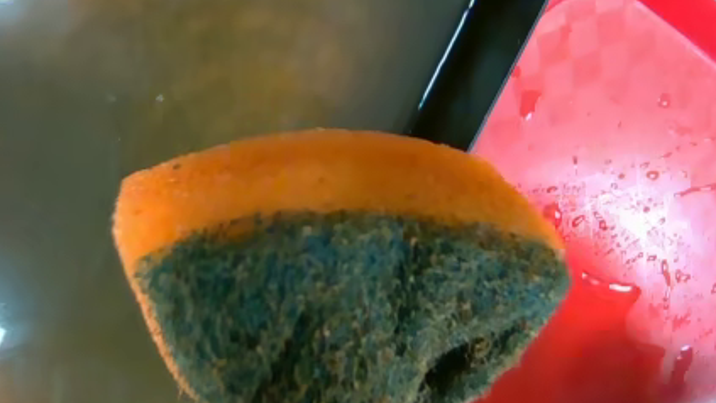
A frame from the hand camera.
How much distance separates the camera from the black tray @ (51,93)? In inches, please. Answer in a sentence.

The z-distance from the camera to the black tray @ (51,93) is 6.4 inches.

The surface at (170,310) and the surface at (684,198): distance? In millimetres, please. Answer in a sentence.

Going straight from the surface at (170,310) to the surface at (684,198) covers 247 millimetres.

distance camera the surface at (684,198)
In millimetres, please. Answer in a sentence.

The z-distance from the camera to the surface at (684,198) is 246 millimetres.

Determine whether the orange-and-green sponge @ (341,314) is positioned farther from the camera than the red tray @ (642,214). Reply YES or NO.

NO

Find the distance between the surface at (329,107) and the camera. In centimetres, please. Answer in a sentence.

From where the picture was taken, the surface at (329,107) is about 18.8 centimetres away.

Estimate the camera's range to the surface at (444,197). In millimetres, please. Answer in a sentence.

The surface at (444,197) lies at roughly 70 millimetres from the camera.

